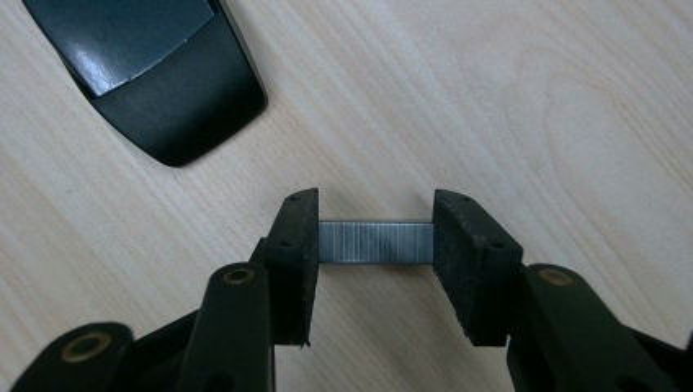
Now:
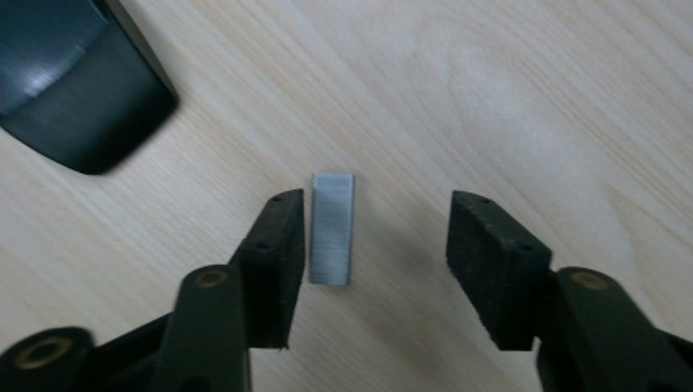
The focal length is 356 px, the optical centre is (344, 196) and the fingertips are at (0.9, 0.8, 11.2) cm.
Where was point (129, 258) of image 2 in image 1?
[194, 255]
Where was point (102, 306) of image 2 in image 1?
[159, 300]
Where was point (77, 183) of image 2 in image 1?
[154, 172]
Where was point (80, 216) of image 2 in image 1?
[151, 205]
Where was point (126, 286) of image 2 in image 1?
[187, 283]
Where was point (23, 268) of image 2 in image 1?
[88, 251]
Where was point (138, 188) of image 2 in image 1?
[212, 184]
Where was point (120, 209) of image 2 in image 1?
[192, 203]
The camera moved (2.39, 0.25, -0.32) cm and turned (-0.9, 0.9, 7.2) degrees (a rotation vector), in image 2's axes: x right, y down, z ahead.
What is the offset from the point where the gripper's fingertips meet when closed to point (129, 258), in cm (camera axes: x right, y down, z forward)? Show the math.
Same point in image 1: (194, 255)
Lens distortion: small
Corrected for the turn = (194, 255) rotated by (0.9, -0.9, -7.2) degrees = (196, 268)
Shift in x = 196 − 129 = 67 px
Pixels from centre = 196 − 344 = -148 px
Depth = (focal length × move right − pixels from centre × move ahead) / shift = (356 × 2.39 − (-148) × (-0.32)) / 67 = (850.84 − 47.36) / 67 = 803.48 / 67 = 12.0 cm
Right of the camera = (x − centre x) × depth / focal length = (129 − 344) × 12.0 / 356 = -7.2 cm
Down from the camera = (y − centre y) × depth / focal length = (258 − 196) × 12.0 / 356 = 2.1 cm
From the fingertips = (right, down, depth) − fingertips = (-7.2, 2.1, 12.0) − (0.9, 0.8, 11.2) = (-8.1, 1.3, 0.8) cm
Between the fingers? no
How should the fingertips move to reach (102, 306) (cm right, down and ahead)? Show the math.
Same point in image 1: (159, 300)
Lens distortion: small
Corrected for the turn = (159, 300) rotated by (0.9, -0.9, -7.2) degrees = (167, 318)
Shift in x = 167 − 102 = 65 px
Pixels from centre = 167 − 344 = -177 px
Depth = (focal length × move right − pixels from centre × move ahead) / shift = (356 × 2.39 − (-177) × (-0.32)) / 65 = (850.84 − 56.64) / 65 = 794.2 / 65 = 12.2 cm
Right of the camera = (x − centre x) × depth / focal length = (102 − 344) × 12.2 / 356 = -8.3 cm
Down from the camera = (y − centre y) × depth / focal length = (306 − 196) × 12.2 / 356 = 3.8 cm
From the fingertips = (right, down, depth) − fingertips = (-8.3, 3.8, 12.2) − (0.9, 0.8, 11.2) = (-9.2, 3.0, 1.0) cm
Between the fingers? no
